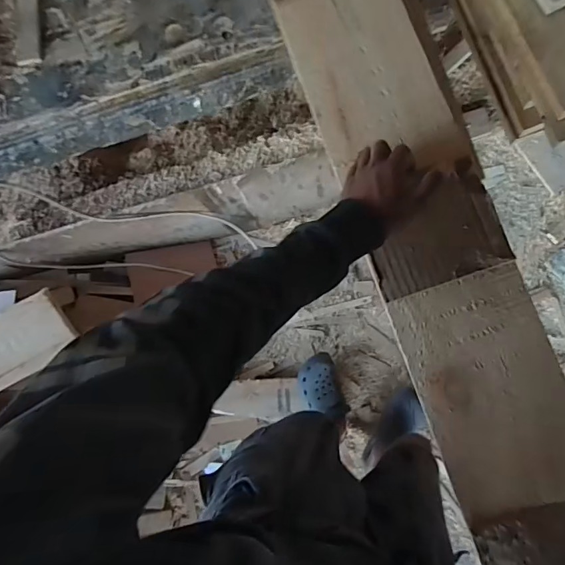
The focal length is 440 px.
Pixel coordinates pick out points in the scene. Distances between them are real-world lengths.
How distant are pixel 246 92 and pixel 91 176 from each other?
66.7 centimetres

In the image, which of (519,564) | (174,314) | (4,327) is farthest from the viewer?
(4,327)

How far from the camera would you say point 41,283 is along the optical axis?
1.45 metres

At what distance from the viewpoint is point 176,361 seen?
13.41 inches

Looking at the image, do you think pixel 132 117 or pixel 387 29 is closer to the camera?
pixel 387 29

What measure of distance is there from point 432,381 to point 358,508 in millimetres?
226

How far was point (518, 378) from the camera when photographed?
0.49 metres

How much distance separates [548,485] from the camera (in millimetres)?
469

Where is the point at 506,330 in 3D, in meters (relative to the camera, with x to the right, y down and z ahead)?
(0.272, 0.059, 0.504)

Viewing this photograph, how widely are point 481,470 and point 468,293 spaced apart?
0.21 metres

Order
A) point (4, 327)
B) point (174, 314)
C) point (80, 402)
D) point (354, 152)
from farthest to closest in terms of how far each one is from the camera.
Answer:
point (4, 327), point (354, 152), point (174, 314), point (80, 402)

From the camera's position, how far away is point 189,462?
1523 millimetres

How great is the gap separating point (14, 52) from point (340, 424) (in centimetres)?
119.2

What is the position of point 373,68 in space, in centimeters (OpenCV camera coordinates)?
(13.0, -29.2, 60.9)

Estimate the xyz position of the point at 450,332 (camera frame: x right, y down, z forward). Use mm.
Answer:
(209, 63, 521)

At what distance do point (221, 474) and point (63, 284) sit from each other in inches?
40.13

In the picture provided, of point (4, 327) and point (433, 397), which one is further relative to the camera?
point (4, 327)

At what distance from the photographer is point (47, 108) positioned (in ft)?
2.86

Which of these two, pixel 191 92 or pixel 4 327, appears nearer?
pixel 191 92

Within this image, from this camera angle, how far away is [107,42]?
87.9 centimetres

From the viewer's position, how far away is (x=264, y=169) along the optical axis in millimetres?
1159

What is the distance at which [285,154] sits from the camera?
1143mm

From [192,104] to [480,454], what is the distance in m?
0.80
